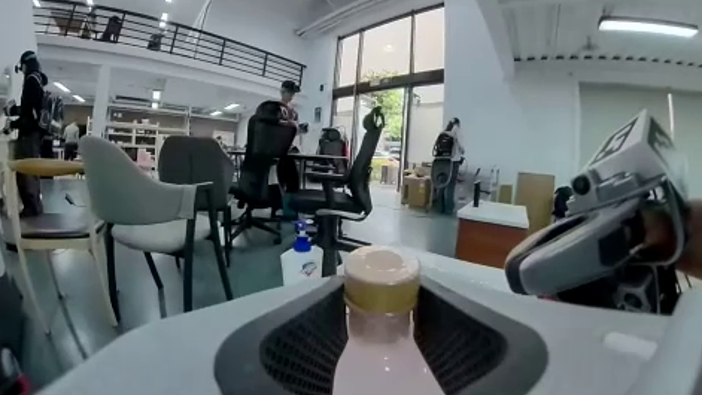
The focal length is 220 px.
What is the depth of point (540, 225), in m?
3.17
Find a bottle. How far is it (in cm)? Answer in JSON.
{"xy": [300, 264], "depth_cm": 35.1}
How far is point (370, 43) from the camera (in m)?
5.74
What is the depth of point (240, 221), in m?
1.70
